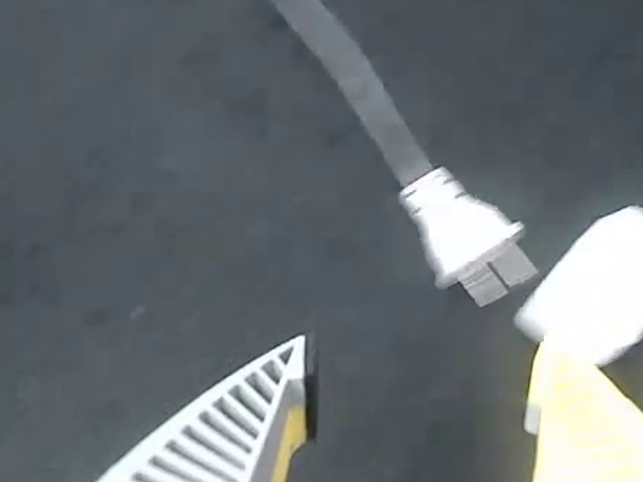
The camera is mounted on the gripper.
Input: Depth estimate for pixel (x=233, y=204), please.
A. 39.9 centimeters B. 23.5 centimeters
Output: B
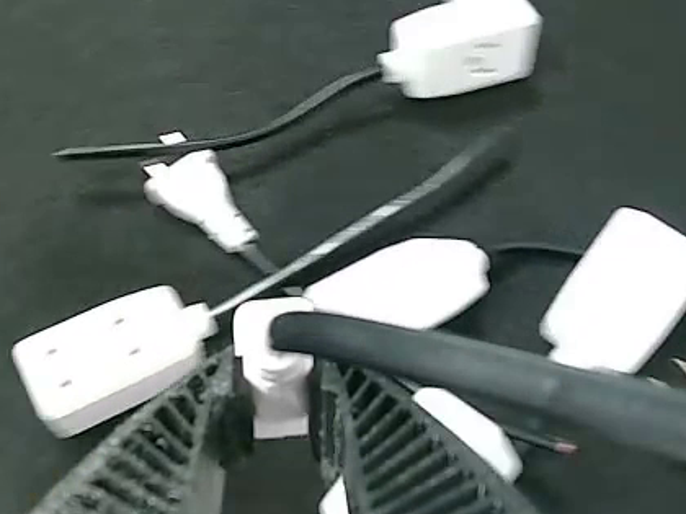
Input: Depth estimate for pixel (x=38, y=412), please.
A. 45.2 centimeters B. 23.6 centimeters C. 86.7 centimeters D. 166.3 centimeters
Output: B
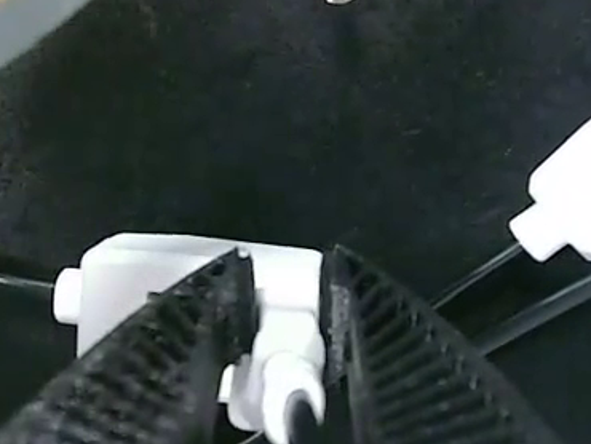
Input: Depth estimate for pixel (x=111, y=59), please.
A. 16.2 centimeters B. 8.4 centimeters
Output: A
